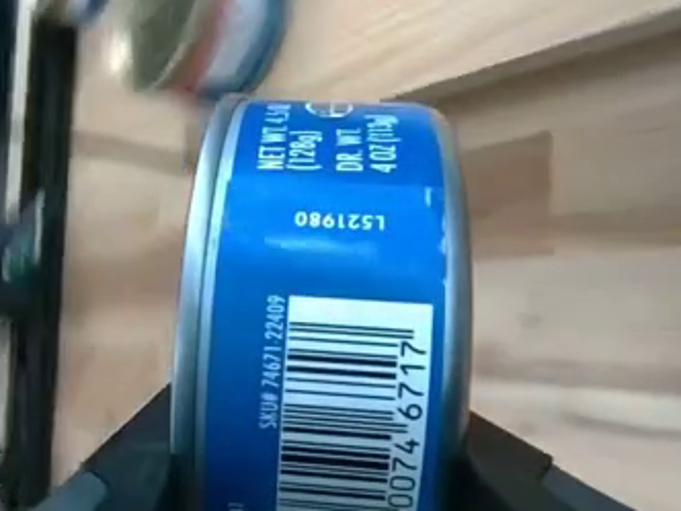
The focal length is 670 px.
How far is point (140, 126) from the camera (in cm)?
50.1
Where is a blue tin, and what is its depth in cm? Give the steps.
Location: (323, 347)
Endpoints: (176, 349), (467, 363)
Apparent size = sqrt((467 - 176)^2 + (363 - 349)^2) = 291 px
Actual size ≈ 3.4 cm
Distance = focal length * actual size / apparent size = 670 * 3.4 / 291 = 7.8 cm
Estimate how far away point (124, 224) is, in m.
0.512
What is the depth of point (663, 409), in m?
0.196
